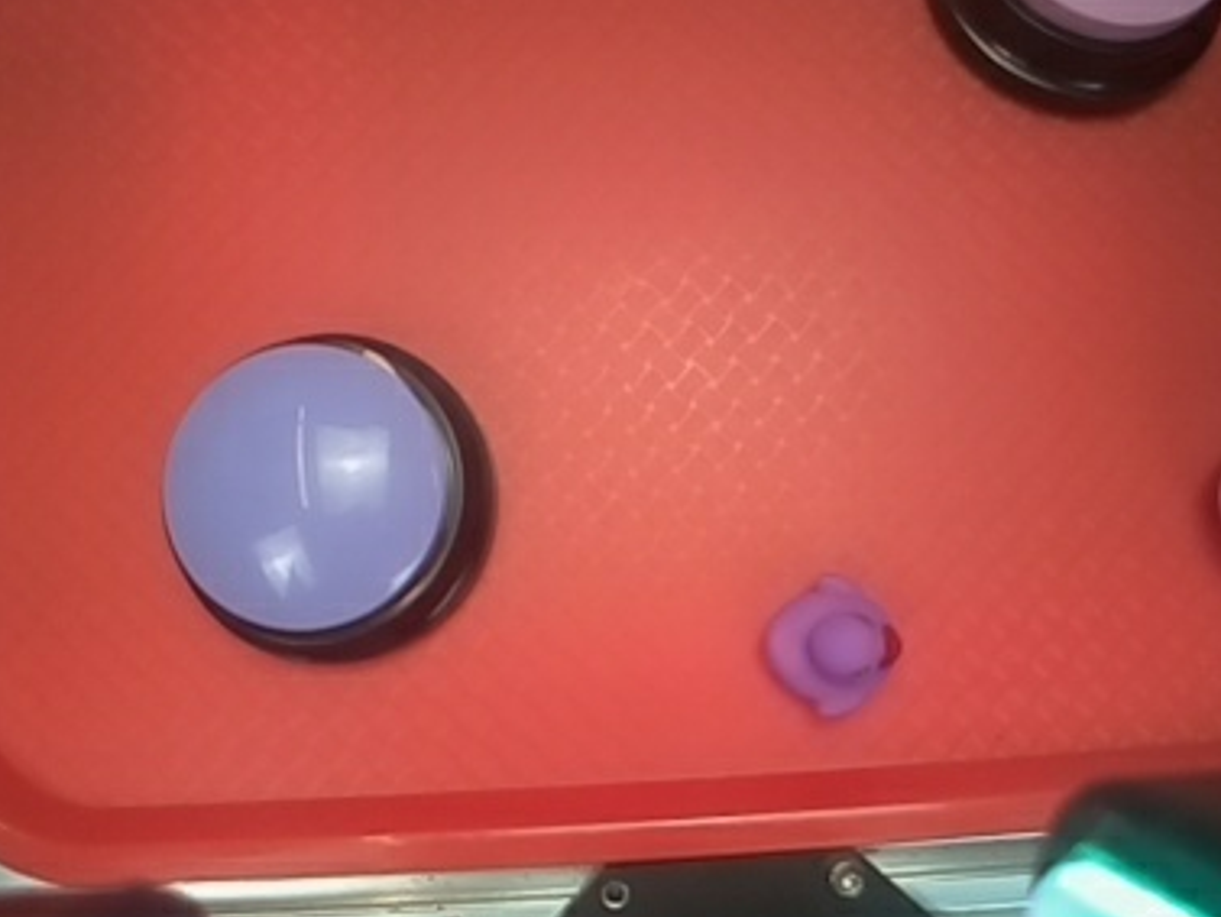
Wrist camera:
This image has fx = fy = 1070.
Vertical direction of the small purple duck at (x=830, y=643) from the lavender-blue button at (x=312, y=484) in the frame: down
To reach the lavender-blue button at (x=312, y=484), the small purple duck at (x=830, y=643) would have to move horizontally in the image, toward the left.
Carrying the small purple duck at (x=830, y=643) to the tray at (x=639, y=196) means a horizontal move to the left in the frame.
the on-screen vertical direction for getting the tray at (x=639, y=196) to the small purple duck at (x=830, y=643) is down
